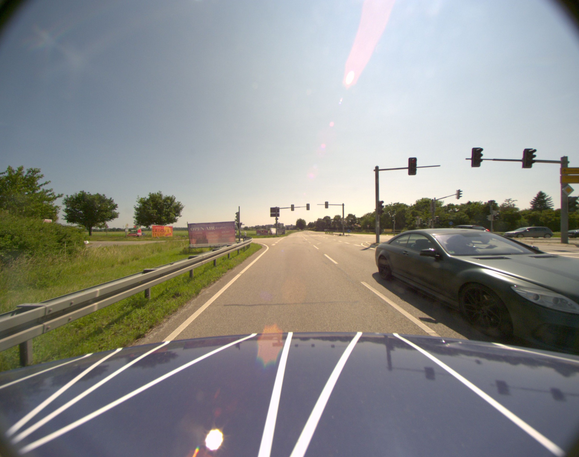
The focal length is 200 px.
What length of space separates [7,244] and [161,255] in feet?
22.3

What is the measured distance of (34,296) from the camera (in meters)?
5.84

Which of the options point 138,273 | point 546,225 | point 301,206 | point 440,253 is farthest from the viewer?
point 546,225

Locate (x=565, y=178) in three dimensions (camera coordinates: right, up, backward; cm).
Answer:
(2016, 364, -1482)

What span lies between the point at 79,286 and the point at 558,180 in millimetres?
28018

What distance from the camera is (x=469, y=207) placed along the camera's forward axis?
75.4m

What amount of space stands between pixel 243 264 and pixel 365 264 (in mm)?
5440

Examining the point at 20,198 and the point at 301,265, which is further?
the point at 20,198

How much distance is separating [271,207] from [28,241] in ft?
121

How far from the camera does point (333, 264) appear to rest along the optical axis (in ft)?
29.0

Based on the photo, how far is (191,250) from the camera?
1484 centimetres

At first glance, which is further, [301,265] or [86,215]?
[86,215]

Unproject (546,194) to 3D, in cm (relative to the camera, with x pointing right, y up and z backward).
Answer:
(8758, 1152, -6912)

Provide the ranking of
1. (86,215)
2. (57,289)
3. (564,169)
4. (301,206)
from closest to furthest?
(57,289) < (564,169) < (301,206) < (86,215)

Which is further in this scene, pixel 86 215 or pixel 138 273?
pixel 86 215

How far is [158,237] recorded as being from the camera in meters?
40.7

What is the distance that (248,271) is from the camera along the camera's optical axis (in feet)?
26.2

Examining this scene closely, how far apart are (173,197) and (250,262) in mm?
51489

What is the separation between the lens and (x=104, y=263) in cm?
990

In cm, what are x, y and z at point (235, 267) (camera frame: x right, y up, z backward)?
(-228, -165, -871)

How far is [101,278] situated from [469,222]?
306ft

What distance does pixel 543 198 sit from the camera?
6987 cm

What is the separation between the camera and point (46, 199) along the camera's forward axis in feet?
48.0
